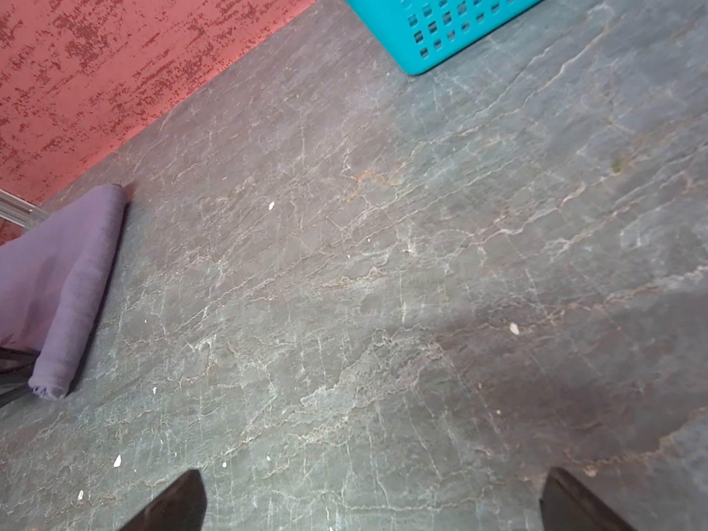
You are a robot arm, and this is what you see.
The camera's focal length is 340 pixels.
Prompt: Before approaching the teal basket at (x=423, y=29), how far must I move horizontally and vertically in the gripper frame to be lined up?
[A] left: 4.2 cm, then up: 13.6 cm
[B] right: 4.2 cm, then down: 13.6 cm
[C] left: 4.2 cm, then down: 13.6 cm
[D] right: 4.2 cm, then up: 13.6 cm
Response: D

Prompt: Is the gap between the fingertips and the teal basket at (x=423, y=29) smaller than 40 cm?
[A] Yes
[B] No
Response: A

